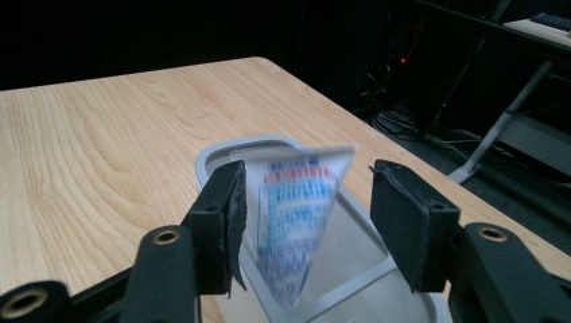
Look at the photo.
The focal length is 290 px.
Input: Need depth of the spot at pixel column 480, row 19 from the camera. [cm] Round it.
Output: 82 centimeters
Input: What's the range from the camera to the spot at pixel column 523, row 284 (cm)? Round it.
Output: 5 centimeters
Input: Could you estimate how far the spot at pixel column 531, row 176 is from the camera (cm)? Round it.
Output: 159 centimeters
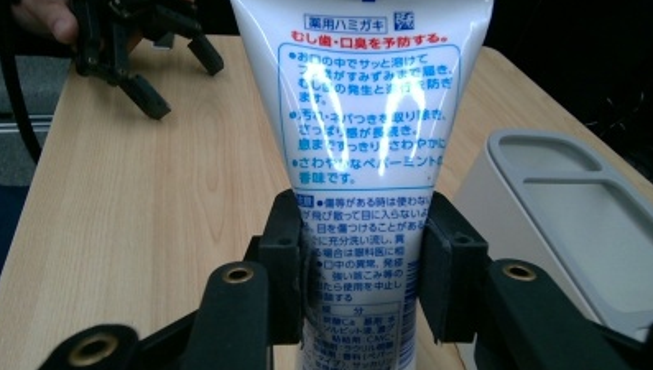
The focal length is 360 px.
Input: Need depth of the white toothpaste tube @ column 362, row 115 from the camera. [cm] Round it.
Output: 7 centimeters
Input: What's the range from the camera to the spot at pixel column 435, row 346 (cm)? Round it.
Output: 23 centimeters
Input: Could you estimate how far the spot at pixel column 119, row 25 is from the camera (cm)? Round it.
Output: 31 centimeters
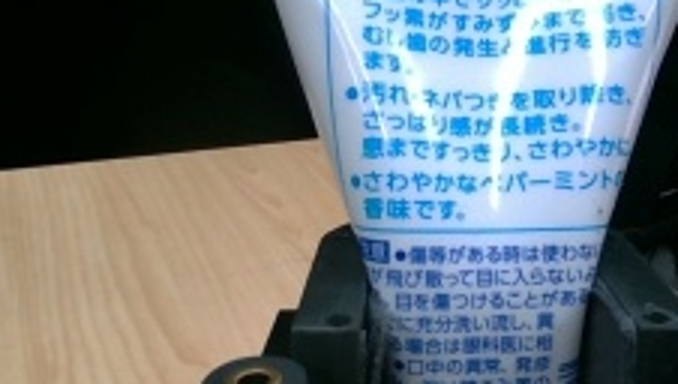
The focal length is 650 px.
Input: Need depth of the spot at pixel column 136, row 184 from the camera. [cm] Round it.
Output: 48 centimeters
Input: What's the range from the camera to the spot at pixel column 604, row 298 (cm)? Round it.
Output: 8 centimeters
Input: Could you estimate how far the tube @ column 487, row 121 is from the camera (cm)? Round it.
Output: 7 centimeters
